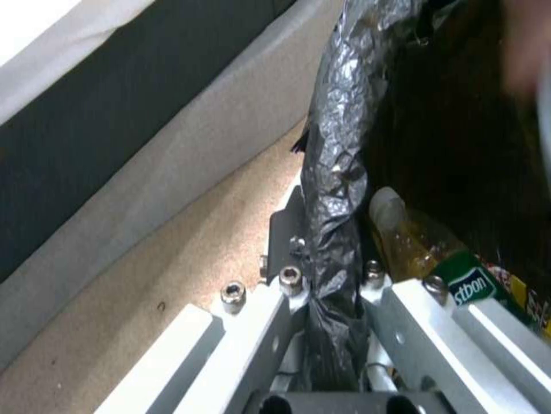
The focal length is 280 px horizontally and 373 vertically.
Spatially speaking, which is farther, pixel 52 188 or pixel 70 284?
pixel 70 284

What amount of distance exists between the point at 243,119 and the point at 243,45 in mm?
102

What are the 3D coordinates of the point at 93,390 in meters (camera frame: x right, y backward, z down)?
(-0.309, -0.466, 0.229)

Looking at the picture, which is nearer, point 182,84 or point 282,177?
point 182,84

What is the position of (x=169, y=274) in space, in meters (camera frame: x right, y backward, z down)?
(-0.206, -0.536, 0.093)

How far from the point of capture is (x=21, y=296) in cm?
45.1

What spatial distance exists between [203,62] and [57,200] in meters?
0.253

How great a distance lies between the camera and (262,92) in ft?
1.748

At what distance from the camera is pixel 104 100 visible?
356 millimetres

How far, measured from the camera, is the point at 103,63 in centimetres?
33.6

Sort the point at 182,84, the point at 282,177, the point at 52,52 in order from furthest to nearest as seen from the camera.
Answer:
1. the point at 282,177
2. the point at 182,84
3. the point at 52,52

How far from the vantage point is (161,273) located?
53.9cm

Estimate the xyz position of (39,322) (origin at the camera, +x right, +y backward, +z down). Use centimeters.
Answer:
(-43.2, -50.1, 15.4)

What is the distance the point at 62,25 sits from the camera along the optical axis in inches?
10.44

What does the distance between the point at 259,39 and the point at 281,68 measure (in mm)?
60

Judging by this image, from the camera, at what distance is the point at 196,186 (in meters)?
0.568

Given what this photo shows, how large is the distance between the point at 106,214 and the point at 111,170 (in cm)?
10.5

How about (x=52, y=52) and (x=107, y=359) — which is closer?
(x=52, y=52)

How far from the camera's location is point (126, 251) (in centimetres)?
55.8

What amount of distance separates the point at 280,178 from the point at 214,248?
6.80 inches

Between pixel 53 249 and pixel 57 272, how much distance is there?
0.045 m

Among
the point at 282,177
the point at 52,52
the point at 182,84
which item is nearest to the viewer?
the point at 52,52

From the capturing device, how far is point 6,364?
0.494 metres
